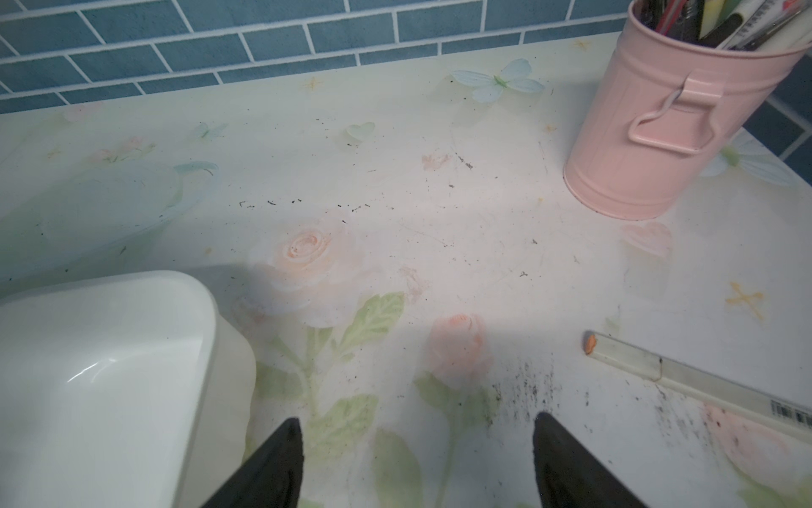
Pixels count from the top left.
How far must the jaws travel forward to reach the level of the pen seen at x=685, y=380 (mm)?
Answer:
61
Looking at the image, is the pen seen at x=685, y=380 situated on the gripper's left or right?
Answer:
right
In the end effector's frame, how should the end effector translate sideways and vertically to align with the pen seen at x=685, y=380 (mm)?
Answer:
right 162, down 44
